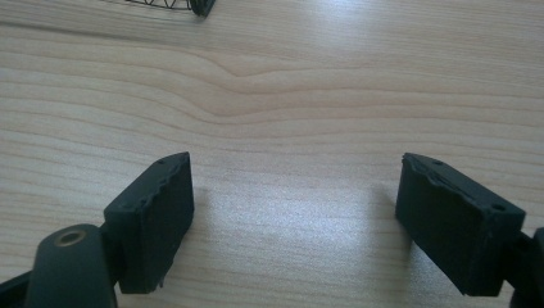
Range to the surface at <193, 259>?
Approx. 0.097 metres
Range to the surface at <406, 243>?
Approx. 0.100 metres
Range to the surface at <368, 54>?
Approx. 0.146 metres
Range to the surface at <427, 41>?
Approx. 0.150 metres
